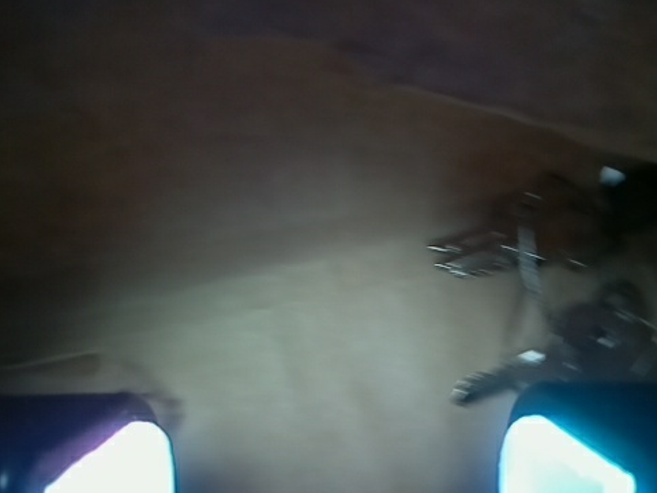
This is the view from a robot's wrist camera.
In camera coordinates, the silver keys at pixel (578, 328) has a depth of 12.5 cm.
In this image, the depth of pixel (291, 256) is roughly 12.6 cm.
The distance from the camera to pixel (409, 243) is 13.2 cm.
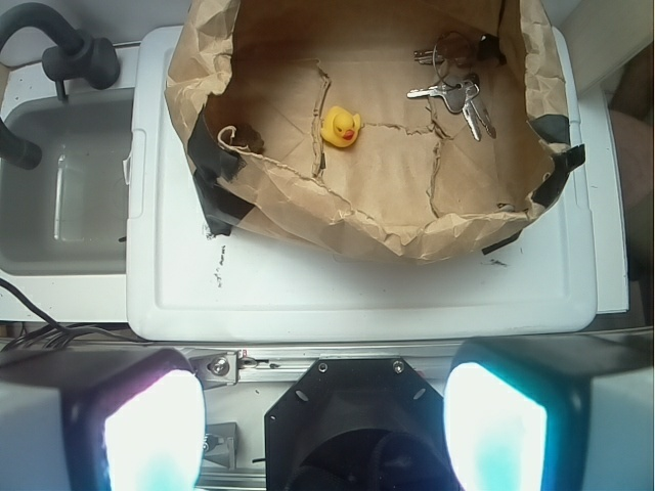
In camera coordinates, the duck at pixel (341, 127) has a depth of 27.3 cm.
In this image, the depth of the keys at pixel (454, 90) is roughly 29.2 cm.
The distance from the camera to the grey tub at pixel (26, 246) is 35.4 cm.
